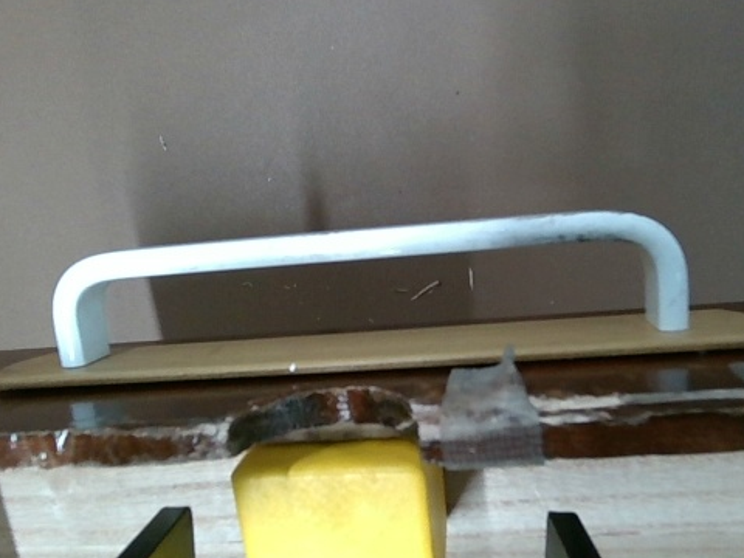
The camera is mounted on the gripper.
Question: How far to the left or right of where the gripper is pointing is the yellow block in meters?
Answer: Best guess: 0.007 metres left.

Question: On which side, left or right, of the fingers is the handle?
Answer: Left, as far as I can tell.

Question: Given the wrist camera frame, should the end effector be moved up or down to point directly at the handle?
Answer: Up from the camera's view.

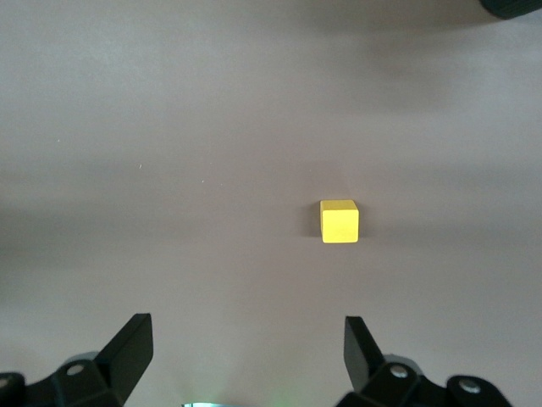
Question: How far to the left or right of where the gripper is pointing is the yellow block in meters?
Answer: Best guess: 0.107 metres right.

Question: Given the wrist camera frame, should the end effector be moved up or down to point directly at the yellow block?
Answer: Up from the camera's view.

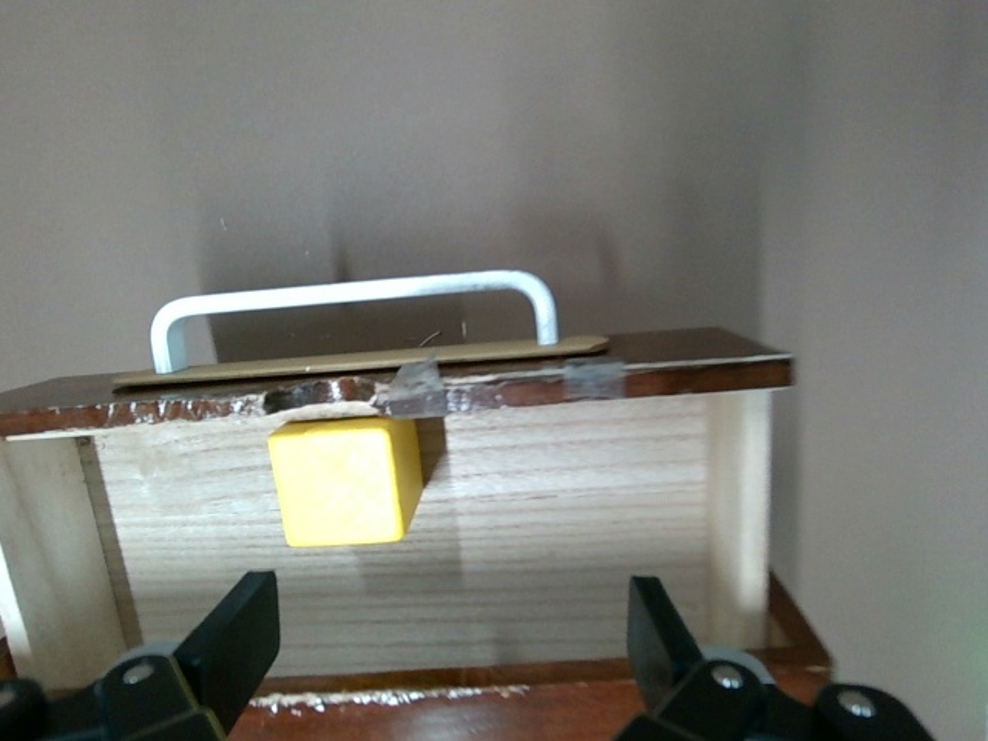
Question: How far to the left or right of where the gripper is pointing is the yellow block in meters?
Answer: Best guess: 0.047 metres left.

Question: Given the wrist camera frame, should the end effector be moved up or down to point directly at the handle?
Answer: Up from the camera's view.

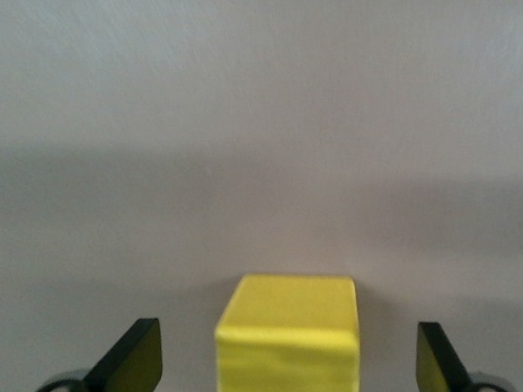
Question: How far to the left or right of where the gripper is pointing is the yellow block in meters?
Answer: Best guess: 0.001 metres left.

